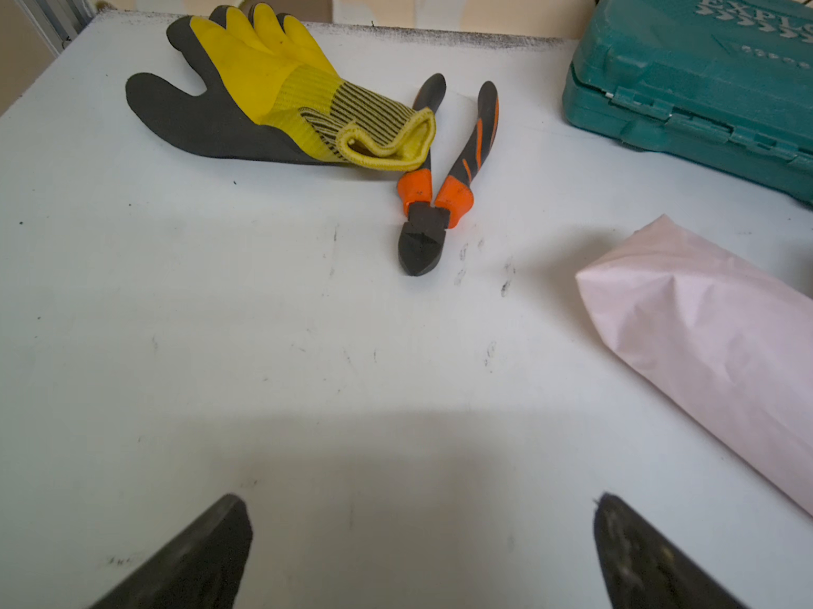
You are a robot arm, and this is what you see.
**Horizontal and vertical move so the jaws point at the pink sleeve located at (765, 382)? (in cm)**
12.1cm right and 1.2cm up, roughly.

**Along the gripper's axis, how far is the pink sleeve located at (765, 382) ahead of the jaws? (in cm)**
Estimated 3.8cm.

